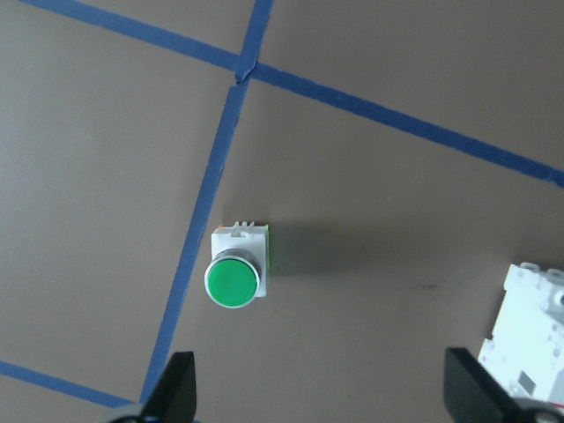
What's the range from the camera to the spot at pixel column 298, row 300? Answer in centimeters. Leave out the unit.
26.3
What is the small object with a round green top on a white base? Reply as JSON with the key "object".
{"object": "button"}
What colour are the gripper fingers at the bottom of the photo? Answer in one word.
black
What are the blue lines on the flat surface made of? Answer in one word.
tape
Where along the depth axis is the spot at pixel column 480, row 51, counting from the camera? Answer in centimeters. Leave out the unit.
23.4
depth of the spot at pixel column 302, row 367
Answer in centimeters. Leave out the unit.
27.1
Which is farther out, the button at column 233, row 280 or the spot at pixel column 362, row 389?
spot at pixel column 362, row 389
